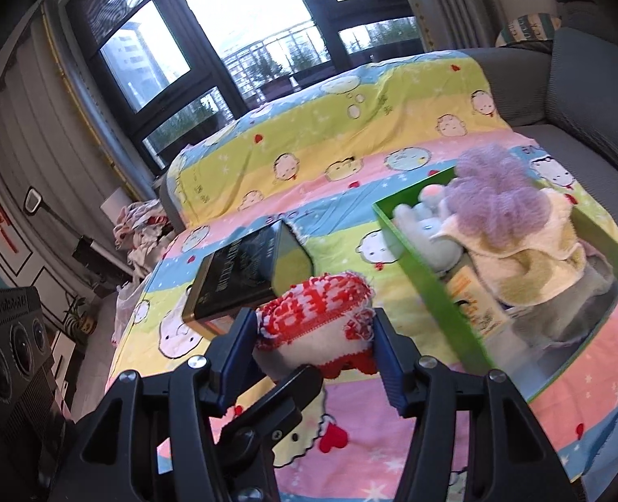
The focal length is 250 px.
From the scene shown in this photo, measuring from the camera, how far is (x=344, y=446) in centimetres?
17.1

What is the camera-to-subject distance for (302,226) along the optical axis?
1.461 ft

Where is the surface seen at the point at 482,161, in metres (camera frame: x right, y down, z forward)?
(0.175, -0.091, 0.197)

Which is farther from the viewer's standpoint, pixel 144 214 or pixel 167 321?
pixel 144 214

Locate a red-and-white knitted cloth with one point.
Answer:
(312, 307)

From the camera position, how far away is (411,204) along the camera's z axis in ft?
0.971

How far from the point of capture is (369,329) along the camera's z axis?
10.2cm

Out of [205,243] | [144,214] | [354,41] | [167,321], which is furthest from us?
[354,41]

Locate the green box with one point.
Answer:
(426, 286)

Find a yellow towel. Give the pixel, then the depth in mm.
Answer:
(528,258), 153 mm

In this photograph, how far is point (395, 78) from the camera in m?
0.469

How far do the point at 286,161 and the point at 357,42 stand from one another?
897 mm

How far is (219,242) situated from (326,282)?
1.602 ft

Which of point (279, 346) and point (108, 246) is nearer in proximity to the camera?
point (279, 346)

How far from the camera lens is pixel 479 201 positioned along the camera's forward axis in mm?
177

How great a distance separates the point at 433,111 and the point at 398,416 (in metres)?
0.601

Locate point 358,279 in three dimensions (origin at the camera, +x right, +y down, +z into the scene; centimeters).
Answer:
(2.1, 1.2, 10.7)

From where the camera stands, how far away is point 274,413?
8.0cm

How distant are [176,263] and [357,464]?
579 millimetres

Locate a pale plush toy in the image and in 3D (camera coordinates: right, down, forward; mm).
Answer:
(430, 233), at (115, -16, 216)

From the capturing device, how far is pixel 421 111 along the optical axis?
1.565 ft
